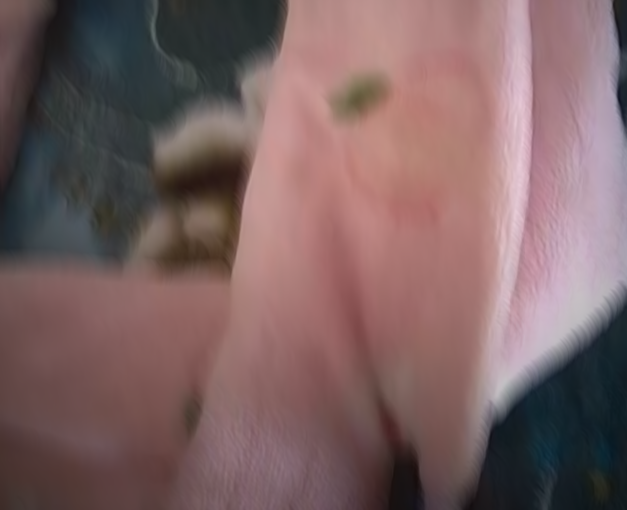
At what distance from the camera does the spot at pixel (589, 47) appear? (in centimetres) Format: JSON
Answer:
{"estimate_cm": 12.5}
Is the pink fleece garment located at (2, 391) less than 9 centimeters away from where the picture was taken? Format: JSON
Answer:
{"estimate": false}
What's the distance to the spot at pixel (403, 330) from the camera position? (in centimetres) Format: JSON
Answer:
{"estimate_cm": 13.0}
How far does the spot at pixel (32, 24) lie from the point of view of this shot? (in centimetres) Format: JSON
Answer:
{"estimate_cm": 26.1}
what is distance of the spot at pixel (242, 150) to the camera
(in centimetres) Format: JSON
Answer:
{"estimate_cm": 20.8}
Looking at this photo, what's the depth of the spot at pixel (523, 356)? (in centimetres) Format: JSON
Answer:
{"estimate_cm": 12.7}
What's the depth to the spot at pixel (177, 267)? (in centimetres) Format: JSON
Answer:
{"estimate_cm": 21.8}
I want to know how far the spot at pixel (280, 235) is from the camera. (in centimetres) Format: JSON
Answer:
{"estimate_cm": 15.5}
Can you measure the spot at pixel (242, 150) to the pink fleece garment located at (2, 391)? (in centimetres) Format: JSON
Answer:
{"estimate_cm": 14.3}
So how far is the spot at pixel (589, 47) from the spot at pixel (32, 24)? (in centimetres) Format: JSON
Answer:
{"estimate_cm": 27.0}
